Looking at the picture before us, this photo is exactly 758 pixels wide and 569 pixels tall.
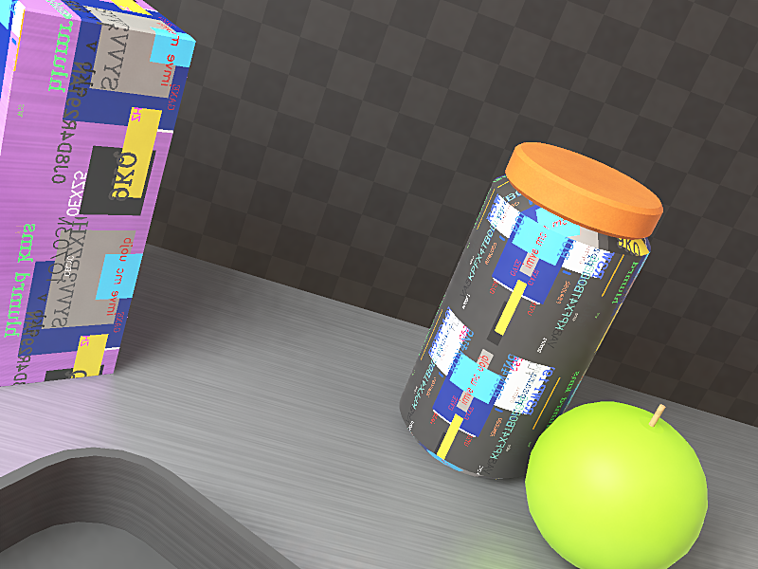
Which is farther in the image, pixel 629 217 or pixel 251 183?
pixel 251 183

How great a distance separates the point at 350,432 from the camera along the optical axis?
1.308 ft

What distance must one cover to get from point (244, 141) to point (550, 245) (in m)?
0.26

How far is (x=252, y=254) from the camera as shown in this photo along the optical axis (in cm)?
57.0

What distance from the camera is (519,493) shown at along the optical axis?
40.3 centimetres

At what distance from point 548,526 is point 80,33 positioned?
264 millimetres

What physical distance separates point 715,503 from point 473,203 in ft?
0.77

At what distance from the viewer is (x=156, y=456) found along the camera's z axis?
1.111ft

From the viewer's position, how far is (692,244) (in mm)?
573

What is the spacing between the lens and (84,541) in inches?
11.22

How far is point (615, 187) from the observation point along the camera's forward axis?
36.3 cm

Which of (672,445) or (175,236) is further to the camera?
(175,236)

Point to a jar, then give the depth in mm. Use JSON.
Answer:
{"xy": [527, 308], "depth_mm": 358}

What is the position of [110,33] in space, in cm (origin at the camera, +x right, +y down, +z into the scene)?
(-9.4, -8.8, 29.1)

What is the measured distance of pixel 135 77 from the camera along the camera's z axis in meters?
0.31

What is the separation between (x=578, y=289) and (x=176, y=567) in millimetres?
193

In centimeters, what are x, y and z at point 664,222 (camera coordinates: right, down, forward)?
(19.5, -4.2, 56.6)

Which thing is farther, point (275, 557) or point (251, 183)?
point (251, 183)
